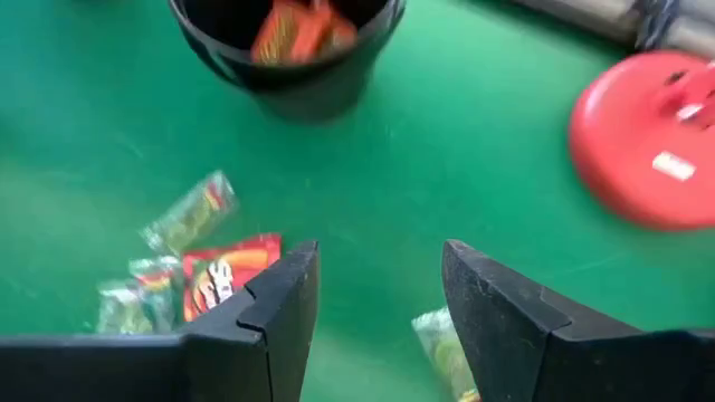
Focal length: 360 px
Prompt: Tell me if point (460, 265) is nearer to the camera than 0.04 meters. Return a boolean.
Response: False

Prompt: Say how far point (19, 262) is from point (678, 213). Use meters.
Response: roughly 0.514 meters

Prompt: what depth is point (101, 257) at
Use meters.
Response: Approximately 0.291 meters.

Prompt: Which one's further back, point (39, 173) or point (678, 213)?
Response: That would be point (39, 173).

